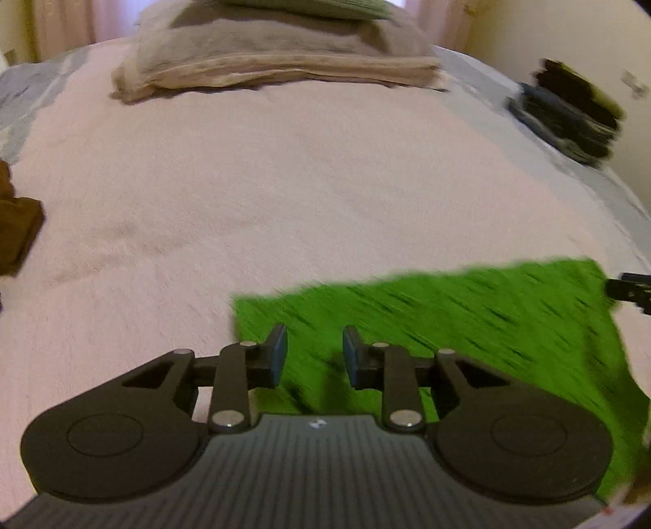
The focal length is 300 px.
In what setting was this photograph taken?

A bedroom, over a bed

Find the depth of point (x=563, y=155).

24.0 inches

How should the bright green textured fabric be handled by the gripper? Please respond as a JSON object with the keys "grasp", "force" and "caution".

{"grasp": "pinch a corner or edge", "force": "gentle", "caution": "lift slowly and avoid catching the cover beneath"}

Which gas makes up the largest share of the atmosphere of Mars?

Carbon dioxide

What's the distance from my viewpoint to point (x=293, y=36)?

17.9 inches

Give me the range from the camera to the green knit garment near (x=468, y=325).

8.1 inches

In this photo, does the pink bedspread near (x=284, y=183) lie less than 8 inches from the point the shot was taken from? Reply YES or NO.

NO

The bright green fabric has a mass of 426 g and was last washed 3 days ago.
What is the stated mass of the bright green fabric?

The stated mass of the bright green fabric is 426 g.

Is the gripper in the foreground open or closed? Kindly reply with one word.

Open

